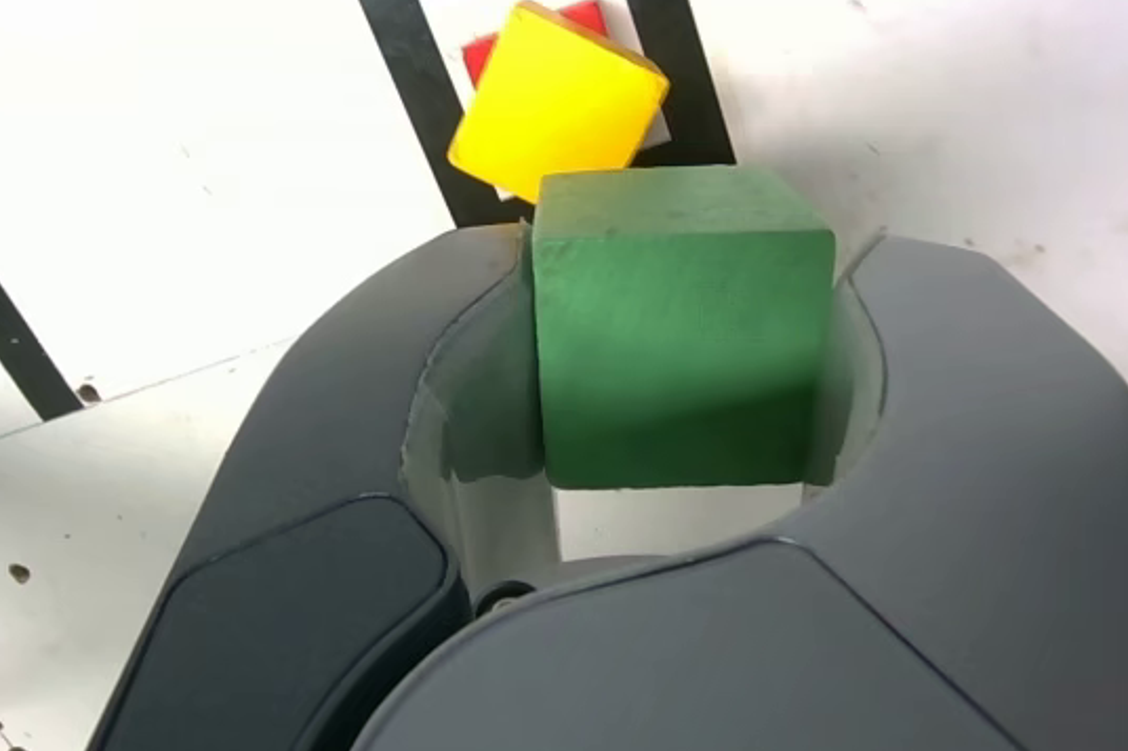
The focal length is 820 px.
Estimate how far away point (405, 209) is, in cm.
28.8
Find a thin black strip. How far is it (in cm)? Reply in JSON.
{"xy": [11, 329], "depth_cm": 31.3}
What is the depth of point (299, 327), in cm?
30.8
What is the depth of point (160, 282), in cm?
30.3
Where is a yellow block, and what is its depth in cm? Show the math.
Position in the image: (569, 99)
Edges: (520, 196), (597, 34)
Size in pixels = √((597 − 520)² + (196 − 34)²) = 179 px
Actual size ≈ 4.3 cm
Distance = focal length × actual size ÷ size in pixels = 820 × 4.3 ÷ 179 = 19.7 cm
